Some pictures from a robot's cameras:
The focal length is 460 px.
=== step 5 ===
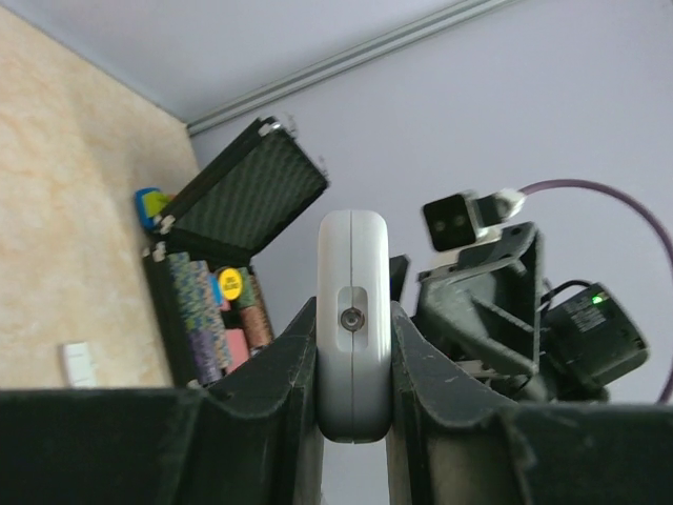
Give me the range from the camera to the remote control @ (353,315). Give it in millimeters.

about 101 mm

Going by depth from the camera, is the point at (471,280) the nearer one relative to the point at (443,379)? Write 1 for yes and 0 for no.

0

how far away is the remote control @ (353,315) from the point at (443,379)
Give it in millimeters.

about 25 mm

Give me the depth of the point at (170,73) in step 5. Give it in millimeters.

about 767 mm

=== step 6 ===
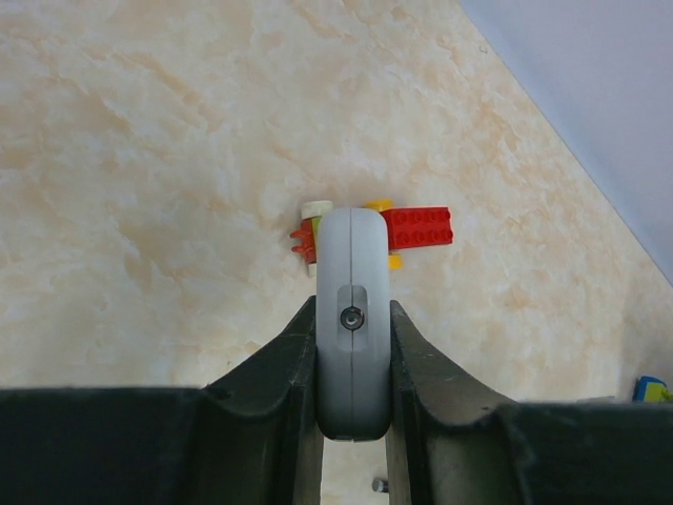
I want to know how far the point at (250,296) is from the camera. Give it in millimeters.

about 351 mm

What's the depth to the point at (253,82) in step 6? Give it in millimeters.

about 372 mm

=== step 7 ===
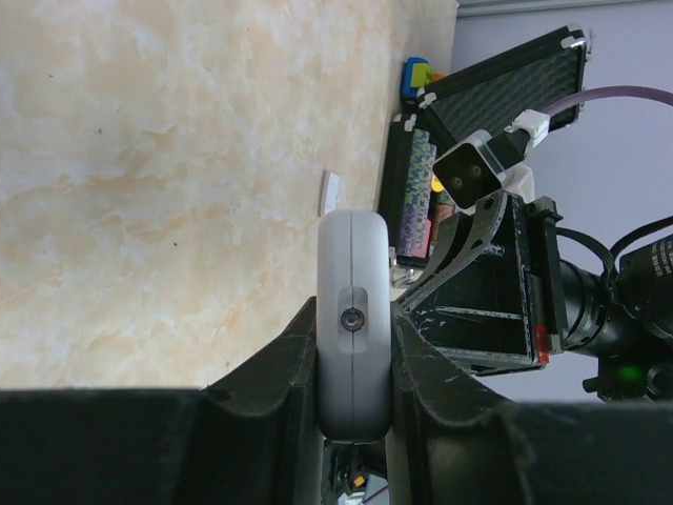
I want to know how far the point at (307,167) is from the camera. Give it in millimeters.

about 448 mm

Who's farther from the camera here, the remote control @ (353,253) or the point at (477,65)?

the point at (477,65)

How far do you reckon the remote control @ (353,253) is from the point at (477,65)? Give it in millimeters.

about 546 mm

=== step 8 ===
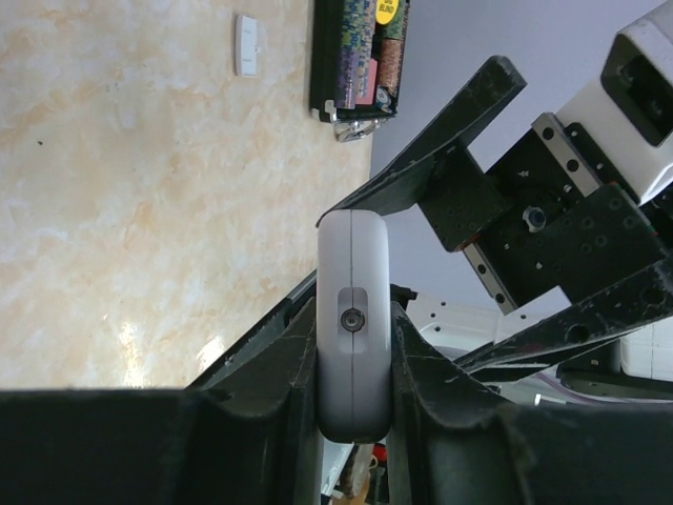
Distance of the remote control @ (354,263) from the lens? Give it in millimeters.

about 102 mm

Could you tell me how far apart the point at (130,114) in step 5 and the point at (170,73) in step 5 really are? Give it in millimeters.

about 112 mm

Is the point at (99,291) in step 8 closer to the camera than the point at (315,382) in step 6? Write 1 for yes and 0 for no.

0

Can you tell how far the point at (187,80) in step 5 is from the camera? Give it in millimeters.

about 805 mm

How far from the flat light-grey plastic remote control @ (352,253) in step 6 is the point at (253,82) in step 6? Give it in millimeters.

about 307 mm

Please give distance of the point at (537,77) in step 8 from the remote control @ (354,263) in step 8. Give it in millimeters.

about 763 mm

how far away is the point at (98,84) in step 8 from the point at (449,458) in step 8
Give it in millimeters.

about 300 mm

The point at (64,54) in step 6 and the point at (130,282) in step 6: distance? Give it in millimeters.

about 155 mm

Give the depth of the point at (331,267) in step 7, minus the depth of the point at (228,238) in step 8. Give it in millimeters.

-341 mm

